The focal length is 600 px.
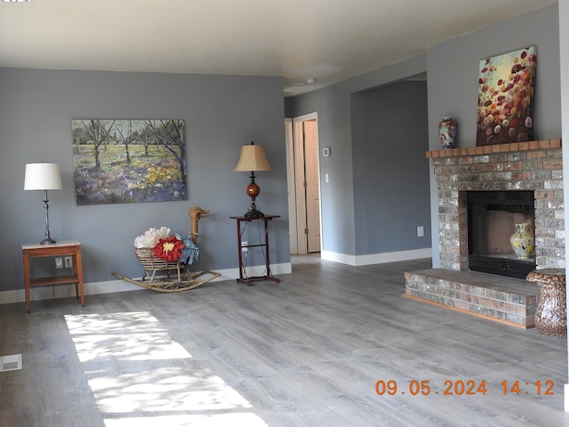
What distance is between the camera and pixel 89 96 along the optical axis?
20.5 feet

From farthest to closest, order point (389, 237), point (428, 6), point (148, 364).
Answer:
point (389, 237), point (428, 6), point (148, 364)

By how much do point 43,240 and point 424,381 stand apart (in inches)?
164

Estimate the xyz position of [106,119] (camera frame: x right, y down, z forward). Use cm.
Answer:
(-186, -99, 630)

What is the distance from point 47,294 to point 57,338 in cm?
181

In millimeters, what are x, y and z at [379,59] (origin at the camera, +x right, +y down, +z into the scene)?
(1009, -1626, 6368)

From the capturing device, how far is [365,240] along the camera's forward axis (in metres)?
7.66

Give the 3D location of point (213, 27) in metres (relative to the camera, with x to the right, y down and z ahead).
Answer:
(-0.56, -1.46, 4.73)

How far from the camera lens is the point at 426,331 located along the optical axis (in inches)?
167

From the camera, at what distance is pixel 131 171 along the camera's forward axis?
641cm

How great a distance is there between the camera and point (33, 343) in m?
4.37

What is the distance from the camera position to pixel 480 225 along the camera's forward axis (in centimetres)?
549

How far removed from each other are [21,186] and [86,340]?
2.30 meters

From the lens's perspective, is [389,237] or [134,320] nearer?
[134,320]

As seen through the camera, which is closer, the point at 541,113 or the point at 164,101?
the point at 541,113

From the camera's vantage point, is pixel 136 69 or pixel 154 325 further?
pixel 136 69

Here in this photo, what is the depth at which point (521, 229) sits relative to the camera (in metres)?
4.98

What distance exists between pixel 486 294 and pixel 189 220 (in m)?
3.42

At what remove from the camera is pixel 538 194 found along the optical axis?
461 centimetres

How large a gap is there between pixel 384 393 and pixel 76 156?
4362mm

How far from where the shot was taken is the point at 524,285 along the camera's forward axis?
460 cm

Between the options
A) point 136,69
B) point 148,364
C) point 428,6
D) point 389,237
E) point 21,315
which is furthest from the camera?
point 389,237

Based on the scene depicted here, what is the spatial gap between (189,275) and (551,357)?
3.87 metres
